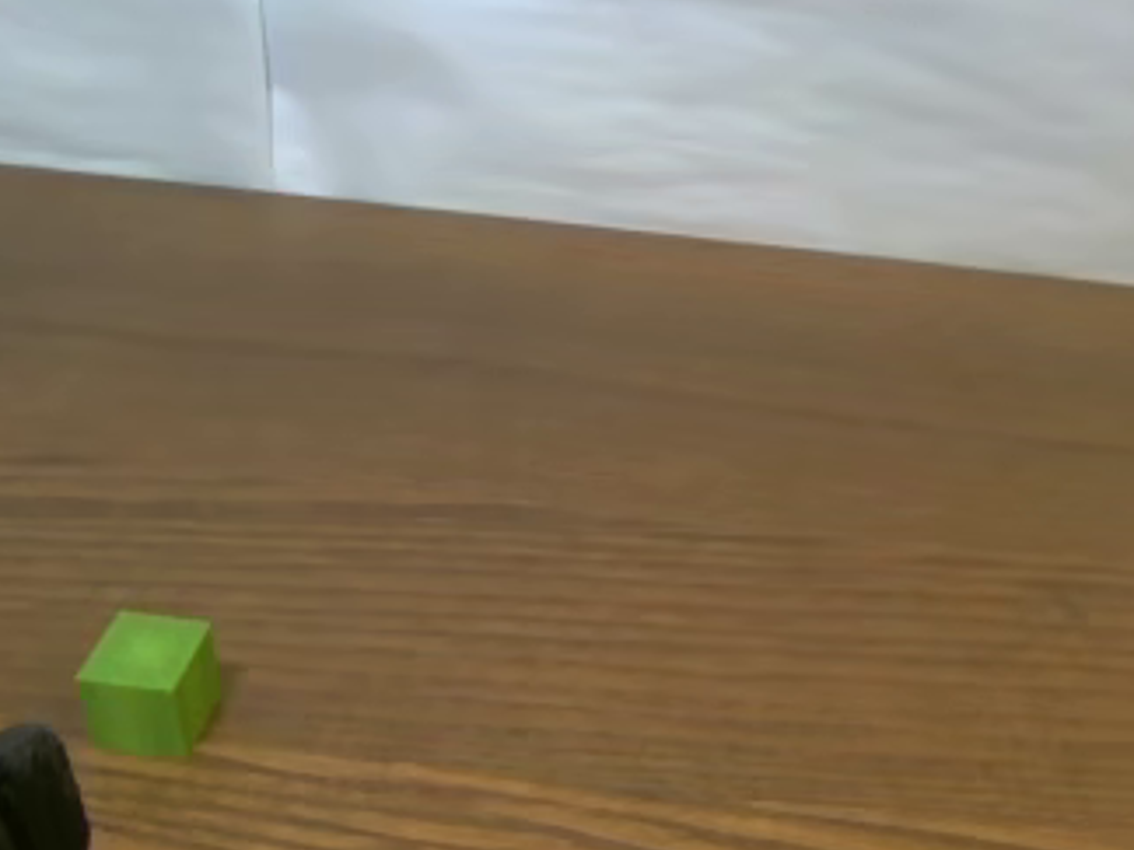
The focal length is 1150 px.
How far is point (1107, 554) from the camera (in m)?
0.418
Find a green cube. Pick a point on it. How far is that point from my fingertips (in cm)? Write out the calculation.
Where the fingertips would meet: at (646, 785), depth ≈ 9.8 cm
Green cube: at (148, 683), depth ≈ 29.2 cm
Forward = object depth - fingertip depth = 29.2 - 9.8 = 19.4 cm
Right of the fingertips ≈ -12.7 cm
Down from the fingertips ≈ 3.2 cm
Distance = √(forward² + right² + down²) = √(19.4² + (-12.7)² + 3.2²) = 23.4 cm
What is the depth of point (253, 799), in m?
0.296
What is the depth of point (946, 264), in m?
0.624
